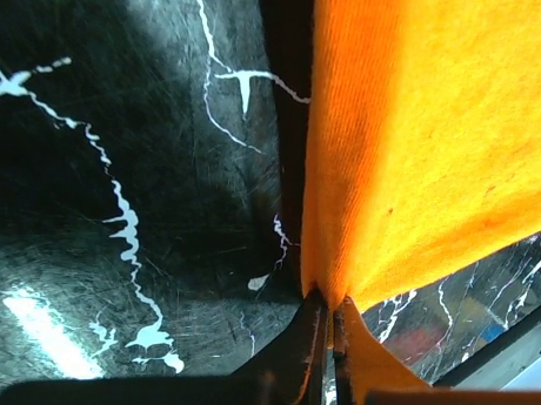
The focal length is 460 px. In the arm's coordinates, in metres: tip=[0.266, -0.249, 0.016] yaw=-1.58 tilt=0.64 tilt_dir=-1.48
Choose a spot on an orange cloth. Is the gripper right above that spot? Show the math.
Orange cloth: pixel (492, 93)
Where the gripper would land: (320, 291)
Gap right in the picture ≈ 0.051 m
Gap up in the picture ≈ 0.059 m
Picture right, in the arm's axes = (cos(yaw), sin(yaw)) = (cos(-1.58), sin(-1.58)) = (-0.009, -1.000)
Picture up, in the arm's axes = (-sin(yaw), cos(yaw)) = (1.000, -0.009)
Move = gap right * picture right + gap up * picture up = 0.051 * (-0.009, -1.000) + 0.059 * (1.000, -0.009) = (0.059, -0.052) m
New position = tip + move = (0.266, -0.249) + (0.059, -0.052) = (0.325, -0.301) m
Distance to move = sqrt(0.059^2 + (-0.052)^2) = 0.079 m
Lined up (within 0.02 m)? 0.079 >= 0.02, so no
